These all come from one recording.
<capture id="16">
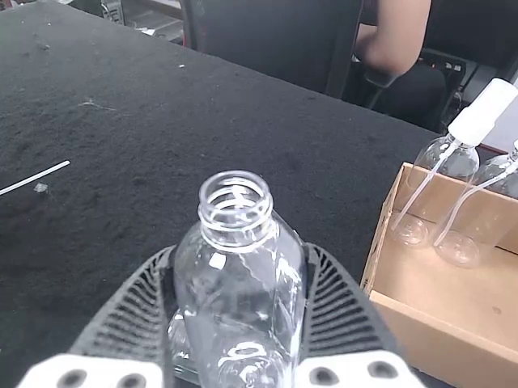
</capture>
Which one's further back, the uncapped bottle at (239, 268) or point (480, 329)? point (480, 329)
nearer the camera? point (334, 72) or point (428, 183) point (428, 183)
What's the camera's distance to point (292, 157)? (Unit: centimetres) 46.1 centimetres
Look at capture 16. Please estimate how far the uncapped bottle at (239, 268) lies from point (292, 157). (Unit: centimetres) 36.4 centimetres
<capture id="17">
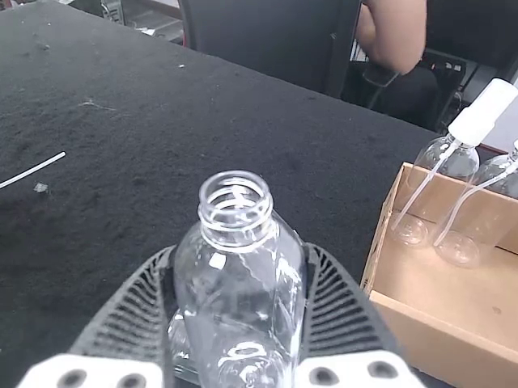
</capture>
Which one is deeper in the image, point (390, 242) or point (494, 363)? point (390, 242)
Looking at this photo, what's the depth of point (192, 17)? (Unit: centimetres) 78.8 centimetres
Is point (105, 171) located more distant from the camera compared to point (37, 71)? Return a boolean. false
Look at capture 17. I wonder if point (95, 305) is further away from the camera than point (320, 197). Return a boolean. false
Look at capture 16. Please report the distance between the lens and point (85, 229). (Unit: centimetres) 35.8 centimetres
